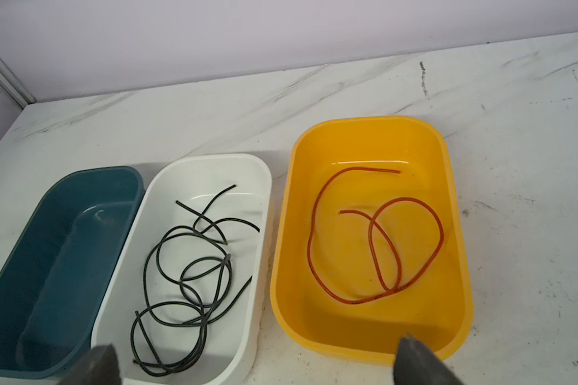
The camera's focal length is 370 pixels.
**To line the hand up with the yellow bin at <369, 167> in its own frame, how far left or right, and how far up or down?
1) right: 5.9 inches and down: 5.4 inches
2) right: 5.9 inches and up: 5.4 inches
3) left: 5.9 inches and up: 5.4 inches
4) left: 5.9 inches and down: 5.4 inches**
1

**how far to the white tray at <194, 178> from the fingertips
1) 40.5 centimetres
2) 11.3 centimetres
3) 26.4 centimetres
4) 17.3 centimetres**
1

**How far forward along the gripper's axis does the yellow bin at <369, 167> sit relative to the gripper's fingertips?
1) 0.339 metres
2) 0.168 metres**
1

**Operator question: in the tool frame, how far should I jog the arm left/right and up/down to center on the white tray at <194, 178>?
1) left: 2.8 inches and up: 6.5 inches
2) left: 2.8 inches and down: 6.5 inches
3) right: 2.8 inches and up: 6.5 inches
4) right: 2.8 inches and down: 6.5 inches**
2

